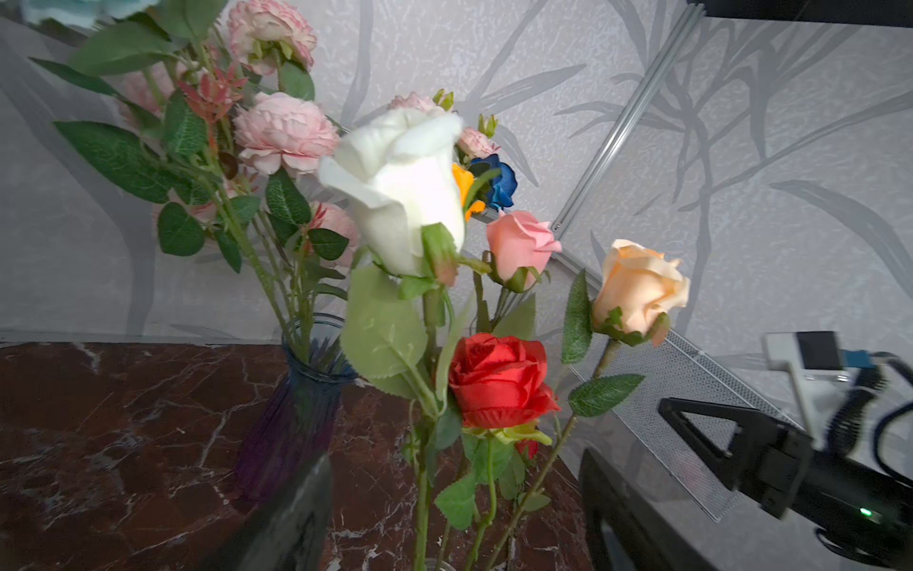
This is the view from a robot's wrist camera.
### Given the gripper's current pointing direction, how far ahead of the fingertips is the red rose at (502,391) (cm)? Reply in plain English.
For the fingertips to be even with the red rose at (502,391), the arm must advance 8.2 cm.

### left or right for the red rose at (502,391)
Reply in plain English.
For alignment with the red rose at (502,391), the direction of travel is right.

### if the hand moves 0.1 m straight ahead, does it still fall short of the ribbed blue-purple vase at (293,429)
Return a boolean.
True

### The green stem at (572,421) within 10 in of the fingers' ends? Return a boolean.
True

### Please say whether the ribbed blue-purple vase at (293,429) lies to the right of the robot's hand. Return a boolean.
False

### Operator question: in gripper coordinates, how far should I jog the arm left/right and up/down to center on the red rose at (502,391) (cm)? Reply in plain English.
Aligning the claw with the red rose at (502,391) in the end effector's frame takes 3.0 cm to the right and 5.1 cm down.

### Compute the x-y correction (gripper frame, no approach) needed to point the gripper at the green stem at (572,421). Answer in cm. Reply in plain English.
In the gripper's frame, pointing the fingers straight at the green stem at (572,421) calls for a shift of 8.0 cm to the right and 8.4 cm down.

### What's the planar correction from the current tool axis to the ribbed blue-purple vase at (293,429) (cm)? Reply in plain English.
To line the gripper up with the ribbed blue-purple vase at (293,429) in its own frame, it should move 18.2 cm to the left and 21.4 cm down.

